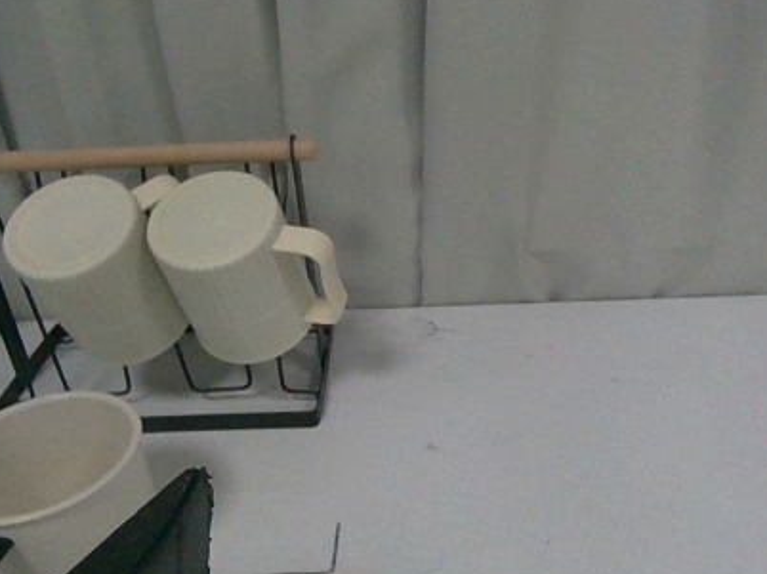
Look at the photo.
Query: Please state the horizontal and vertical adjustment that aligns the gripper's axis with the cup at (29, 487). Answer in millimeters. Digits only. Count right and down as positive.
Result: [-223, 219]
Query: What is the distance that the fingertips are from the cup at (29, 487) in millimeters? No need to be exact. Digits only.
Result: 385
